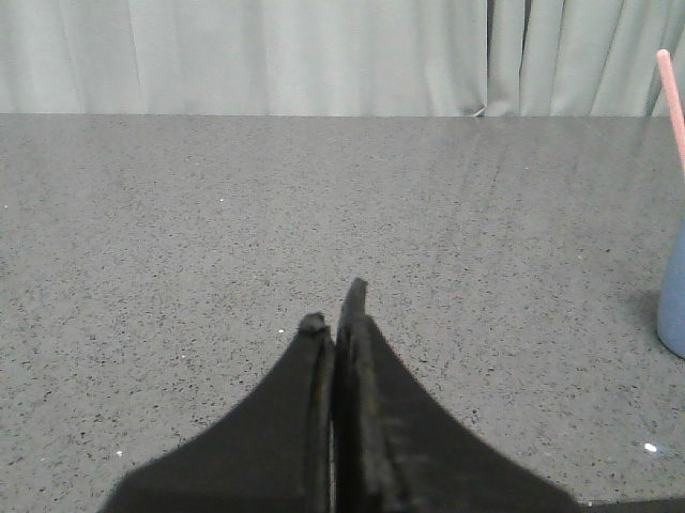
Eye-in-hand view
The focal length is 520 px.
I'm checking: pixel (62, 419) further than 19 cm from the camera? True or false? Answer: True.
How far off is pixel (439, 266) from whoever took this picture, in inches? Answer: 18.9 in.
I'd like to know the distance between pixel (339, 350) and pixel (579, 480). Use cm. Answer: 26.1 cm.
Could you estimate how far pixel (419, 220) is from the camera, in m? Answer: 0.549 m.
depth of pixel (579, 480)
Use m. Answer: 0.301 m.
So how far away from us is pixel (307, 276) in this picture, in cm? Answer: 46.1 cm.
